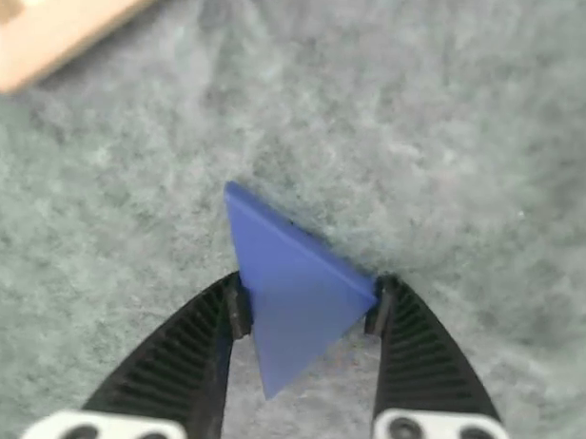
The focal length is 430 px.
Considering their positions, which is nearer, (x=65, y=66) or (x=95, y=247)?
(x=65, y=66)

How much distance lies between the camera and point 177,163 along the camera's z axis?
10.5cm

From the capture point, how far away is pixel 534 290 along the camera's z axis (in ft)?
0.38

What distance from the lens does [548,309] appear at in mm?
119

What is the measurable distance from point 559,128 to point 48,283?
0.14 m

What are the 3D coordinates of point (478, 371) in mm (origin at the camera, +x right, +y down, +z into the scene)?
(56, 46, 130)

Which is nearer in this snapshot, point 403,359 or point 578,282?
point 403,359

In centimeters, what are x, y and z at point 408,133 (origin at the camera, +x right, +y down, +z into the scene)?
(2.7, -2.0, 9.9)

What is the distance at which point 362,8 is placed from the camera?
0.09 m

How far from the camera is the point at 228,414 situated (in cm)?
14.2

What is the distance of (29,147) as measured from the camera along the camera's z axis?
0.10 metres

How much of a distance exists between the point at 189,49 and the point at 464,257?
0.08 m

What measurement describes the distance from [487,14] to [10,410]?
0.18m

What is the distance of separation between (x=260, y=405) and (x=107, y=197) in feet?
0.27

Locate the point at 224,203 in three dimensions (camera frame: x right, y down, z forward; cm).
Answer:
(-1.7, -0.4, 10.9)

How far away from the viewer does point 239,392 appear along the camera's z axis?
138mm

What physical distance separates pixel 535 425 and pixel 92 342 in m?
0.14

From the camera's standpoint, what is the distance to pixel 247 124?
100 mm

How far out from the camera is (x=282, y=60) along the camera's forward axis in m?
0.09

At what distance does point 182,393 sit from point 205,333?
17 mm

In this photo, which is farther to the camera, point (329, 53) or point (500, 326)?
point (500, 326)
